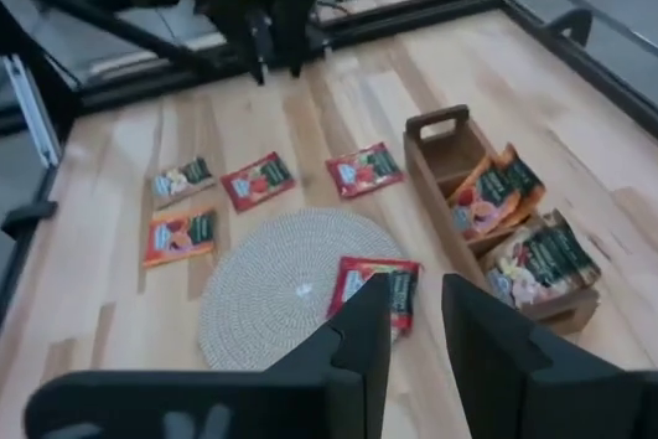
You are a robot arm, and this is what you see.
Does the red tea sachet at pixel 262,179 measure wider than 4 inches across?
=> nope
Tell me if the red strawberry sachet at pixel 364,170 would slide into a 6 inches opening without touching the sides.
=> yep
